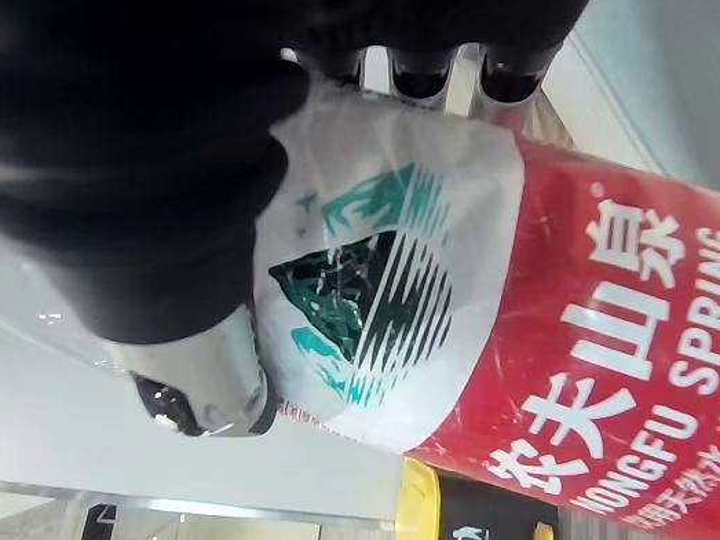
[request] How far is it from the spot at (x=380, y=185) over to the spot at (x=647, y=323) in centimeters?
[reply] 5.4 centimeters
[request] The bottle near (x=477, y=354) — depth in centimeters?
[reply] 8.1 centimeters
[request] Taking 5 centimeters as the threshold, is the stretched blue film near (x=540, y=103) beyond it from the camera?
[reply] I can't find the stretched blue film in this picture.
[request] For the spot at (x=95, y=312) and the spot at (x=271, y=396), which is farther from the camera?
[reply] The spot at (x=271, y=396)
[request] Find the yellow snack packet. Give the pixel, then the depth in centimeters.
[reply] I can't see the yellow snack packet here.
